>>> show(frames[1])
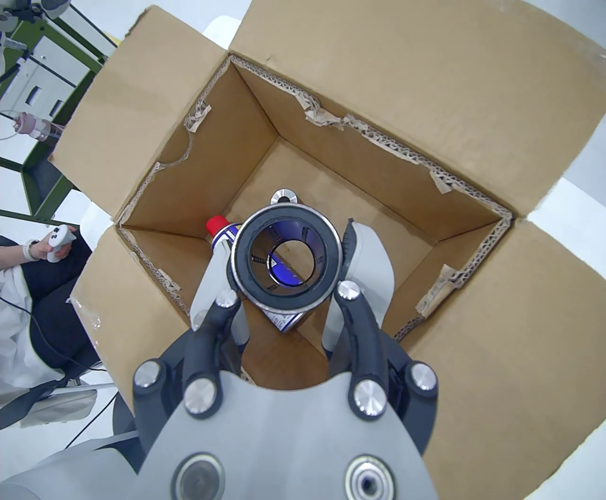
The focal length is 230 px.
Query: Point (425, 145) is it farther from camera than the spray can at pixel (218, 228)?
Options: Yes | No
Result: No
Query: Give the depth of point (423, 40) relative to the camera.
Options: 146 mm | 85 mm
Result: 146 mm
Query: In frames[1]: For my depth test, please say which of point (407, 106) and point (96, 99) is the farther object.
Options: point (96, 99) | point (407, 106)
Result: point (96, 99)
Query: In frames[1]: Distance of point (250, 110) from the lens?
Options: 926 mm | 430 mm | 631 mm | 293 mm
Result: 293 mm
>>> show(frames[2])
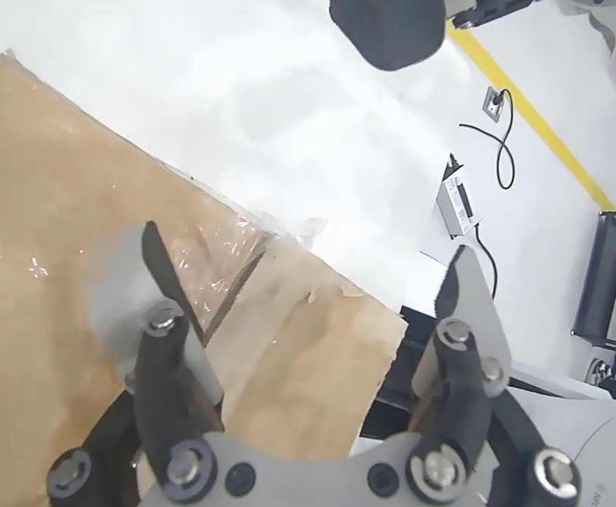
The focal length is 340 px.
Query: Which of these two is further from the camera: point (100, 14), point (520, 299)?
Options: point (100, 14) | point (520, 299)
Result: point (520, 299)
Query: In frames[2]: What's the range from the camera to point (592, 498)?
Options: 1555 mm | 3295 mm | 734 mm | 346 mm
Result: 346 mm
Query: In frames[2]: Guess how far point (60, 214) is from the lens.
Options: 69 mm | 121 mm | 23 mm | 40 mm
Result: 121 mm
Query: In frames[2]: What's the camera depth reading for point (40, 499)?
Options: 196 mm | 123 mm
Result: 123 mm
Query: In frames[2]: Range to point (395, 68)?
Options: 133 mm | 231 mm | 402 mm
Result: 133 mm
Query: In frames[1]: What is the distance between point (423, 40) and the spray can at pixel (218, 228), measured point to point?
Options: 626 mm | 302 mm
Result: 302 mm
